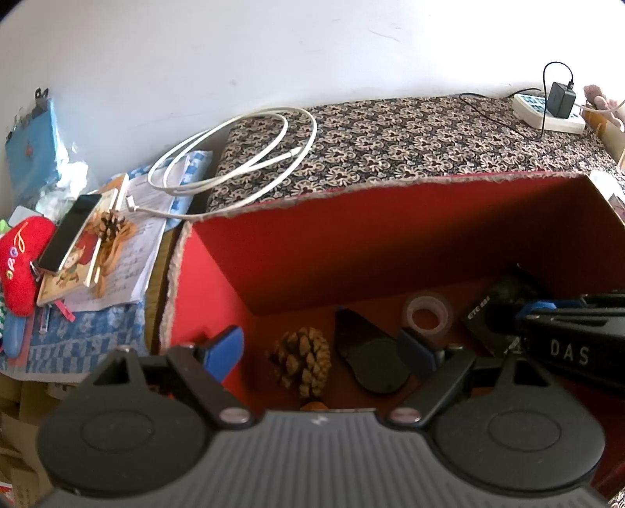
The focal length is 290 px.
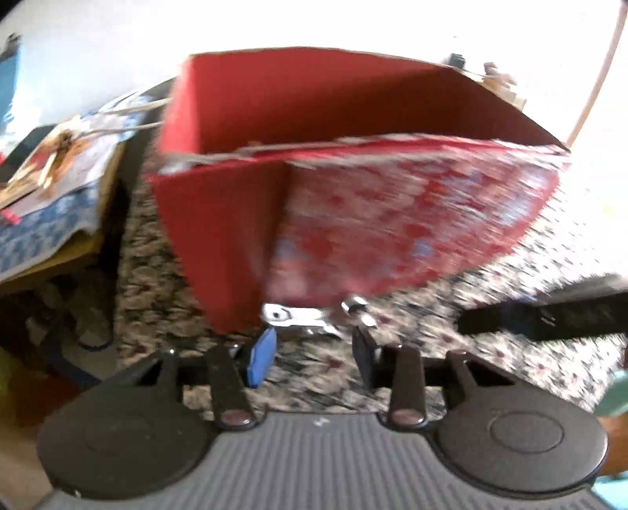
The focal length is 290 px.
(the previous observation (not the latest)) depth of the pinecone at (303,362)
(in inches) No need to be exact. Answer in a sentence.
I'd estimate 7 inches.
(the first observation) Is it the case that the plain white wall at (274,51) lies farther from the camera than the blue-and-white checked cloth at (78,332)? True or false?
true
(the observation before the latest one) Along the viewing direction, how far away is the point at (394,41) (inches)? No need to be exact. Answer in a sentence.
I'd say 16 inches.
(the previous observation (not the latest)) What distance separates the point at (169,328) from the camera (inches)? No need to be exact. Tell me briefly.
Roughly 5 inches.
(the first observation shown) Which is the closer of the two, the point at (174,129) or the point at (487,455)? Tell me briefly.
Looks like the point at (487,455).
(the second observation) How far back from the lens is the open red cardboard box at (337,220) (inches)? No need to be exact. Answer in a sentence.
It's 5 inches away.
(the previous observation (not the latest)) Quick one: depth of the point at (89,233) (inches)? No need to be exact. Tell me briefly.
Somewhere near 14 inches.
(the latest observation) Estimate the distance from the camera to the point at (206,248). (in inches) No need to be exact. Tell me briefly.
Maybe 5 inches.
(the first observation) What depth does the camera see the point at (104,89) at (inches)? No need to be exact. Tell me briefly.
Depth: 15 inches.
